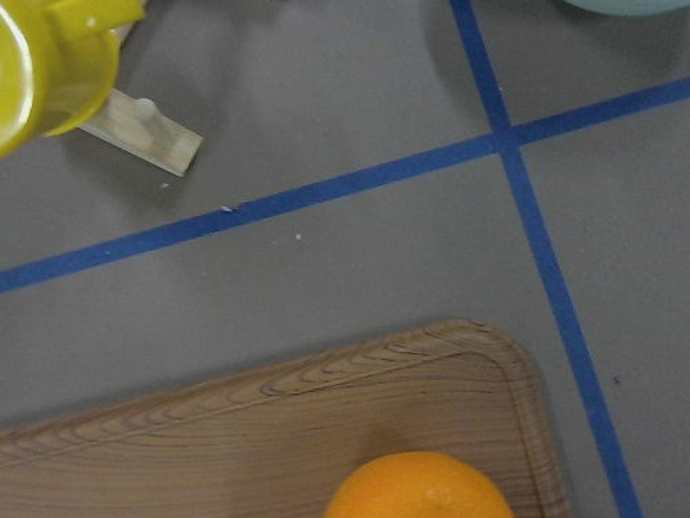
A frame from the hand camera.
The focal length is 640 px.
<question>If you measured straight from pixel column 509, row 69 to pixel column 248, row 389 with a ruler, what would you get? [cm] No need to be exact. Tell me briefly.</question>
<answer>That's roughly 19 centimetres.</answer>
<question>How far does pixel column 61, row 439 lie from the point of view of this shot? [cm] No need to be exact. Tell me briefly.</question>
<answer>Roughly 27 centimetres.</answer>
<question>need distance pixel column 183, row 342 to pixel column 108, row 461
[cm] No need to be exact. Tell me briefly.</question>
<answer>The distance is about 6 centimetres.</answer>
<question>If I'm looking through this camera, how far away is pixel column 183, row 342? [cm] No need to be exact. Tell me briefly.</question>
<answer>Close to 29 centimetres.</answer>
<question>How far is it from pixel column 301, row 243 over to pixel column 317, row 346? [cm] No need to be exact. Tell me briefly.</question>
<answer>Close to 5 centimetres.</answer>
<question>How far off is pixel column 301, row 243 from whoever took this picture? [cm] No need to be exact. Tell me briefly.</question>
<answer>It's roughly 30 centimetres from the lens.</answer>
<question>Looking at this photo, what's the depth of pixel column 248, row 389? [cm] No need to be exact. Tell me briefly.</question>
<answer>Looks like 27 centimetres.</answer>
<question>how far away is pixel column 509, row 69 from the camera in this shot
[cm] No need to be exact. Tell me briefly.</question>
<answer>That's 31 centimetres.</answer>
